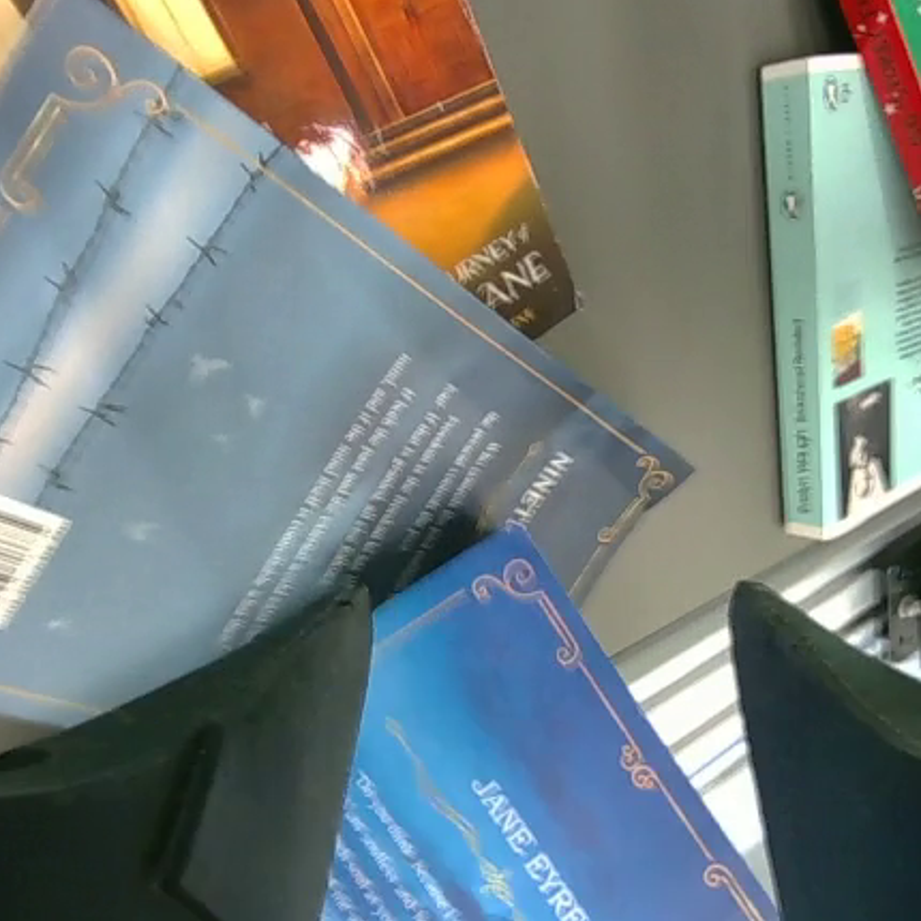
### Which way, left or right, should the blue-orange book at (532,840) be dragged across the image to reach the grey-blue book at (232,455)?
left

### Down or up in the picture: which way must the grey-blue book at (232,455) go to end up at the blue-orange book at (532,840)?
down

